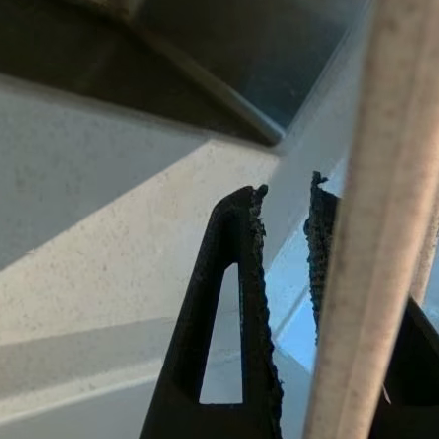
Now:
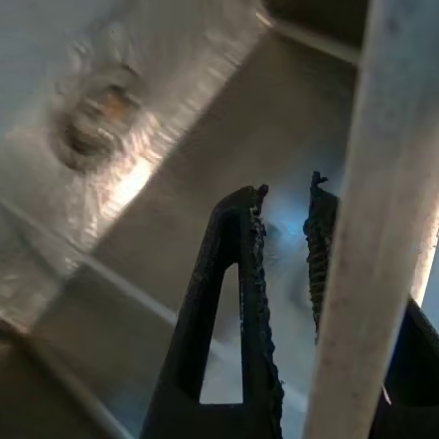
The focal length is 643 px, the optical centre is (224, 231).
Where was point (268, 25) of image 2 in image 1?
out of view
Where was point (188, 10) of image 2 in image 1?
out of view
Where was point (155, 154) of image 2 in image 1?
out of view
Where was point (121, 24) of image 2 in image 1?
out of view
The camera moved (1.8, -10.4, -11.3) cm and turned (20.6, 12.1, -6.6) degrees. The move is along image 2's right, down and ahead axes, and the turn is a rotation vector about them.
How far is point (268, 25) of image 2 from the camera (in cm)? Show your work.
In image 1: out of view, so can't triangulate
Estimated depth ≈ 78.6 cm
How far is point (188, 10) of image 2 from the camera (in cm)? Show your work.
In image 1: out of view, so can't triangulate
Estimated depth ≈ 68.5 cm
